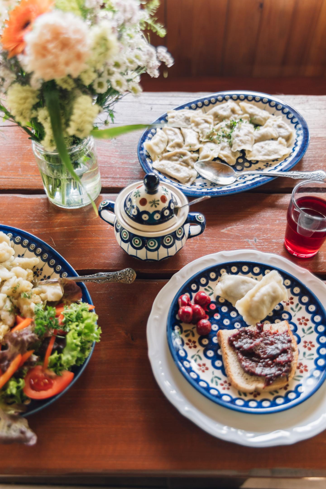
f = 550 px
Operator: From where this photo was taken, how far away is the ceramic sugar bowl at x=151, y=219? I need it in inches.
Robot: 29.1
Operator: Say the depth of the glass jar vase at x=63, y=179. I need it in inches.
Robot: 31.2
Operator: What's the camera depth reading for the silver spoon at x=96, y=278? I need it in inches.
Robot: 29.5
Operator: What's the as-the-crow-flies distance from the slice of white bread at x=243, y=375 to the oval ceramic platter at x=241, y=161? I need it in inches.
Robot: 16.5
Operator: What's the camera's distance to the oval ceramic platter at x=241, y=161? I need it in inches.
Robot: 37.9
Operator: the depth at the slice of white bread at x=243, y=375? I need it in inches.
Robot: 26.8
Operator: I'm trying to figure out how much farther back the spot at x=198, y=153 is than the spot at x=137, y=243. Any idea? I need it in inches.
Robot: 8.4
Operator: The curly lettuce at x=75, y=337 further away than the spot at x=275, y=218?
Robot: no
